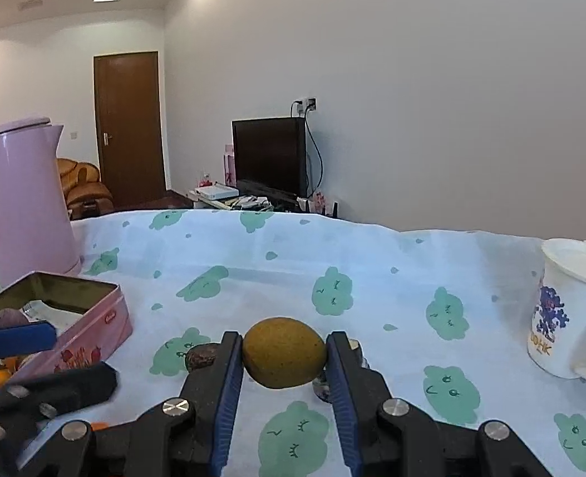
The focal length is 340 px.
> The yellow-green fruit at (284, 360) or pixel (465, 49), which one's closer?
The nearer one is the yellow-green fruit at (284, 360).
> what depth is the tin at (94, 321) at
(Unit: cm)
24.2 centimeters.
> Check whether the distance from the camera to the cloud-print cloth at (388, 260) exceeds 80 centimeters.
No
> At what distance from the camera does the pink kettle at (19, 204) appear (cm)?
32.9 centimeters or so.
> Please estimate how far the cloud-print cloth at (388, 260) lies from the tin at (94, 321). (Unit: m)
Best guess: 0.296 meters.
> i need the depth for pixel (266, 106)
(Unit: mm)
2175 millimeters.
